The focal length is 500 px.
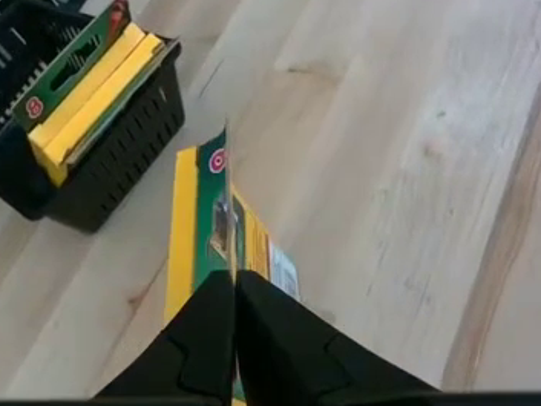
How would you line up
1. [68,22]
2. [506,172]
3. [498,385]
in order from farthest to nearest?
[68,22] → [506,172] → [498,385]

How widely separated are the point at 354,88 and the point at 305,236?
0.09 m

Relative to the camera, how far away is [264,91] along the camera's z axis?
0.945 ft

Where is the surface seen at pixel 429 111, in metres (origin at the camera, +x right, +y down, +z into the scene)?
(0.075, -0.044, 0.254)

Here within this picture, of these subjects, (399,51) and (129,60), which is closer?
(129,60)

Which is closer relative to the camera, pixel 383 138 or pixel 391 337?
pixel 391 337

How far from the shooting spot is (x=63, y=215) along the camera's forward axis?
22.8cm

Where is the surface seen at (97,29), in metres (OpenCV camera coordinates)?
(-0.072, -0.072, 0.203)

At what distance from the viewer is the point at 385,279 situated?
0.706ft

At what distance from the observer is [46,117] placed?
0.20m

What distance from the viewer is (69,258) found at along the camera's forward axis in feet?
0.86

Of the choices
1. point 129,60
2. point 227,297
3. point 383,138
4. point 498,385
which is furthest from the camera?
point 383,138

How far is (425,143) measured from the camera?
0.24m

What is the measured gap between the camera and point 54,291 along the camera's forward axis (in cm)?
25.3

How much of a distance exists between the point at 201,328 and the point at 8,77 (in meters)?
0.31

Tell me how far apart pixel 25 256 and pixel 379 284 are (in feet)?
0.63

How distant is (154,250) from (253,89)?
0.359 feet

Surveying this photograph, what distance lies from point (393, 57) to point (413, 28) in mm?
22

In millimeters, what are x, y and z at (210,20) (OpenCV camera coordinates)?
(-40, -121, 333)

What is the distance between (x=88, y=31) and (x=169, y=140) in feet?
0.30

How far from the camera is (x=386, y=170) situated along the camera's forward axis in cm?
24.2

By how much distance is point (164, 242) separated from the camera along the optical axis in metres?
0.25

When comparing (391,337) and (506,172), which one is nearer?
(391,337)
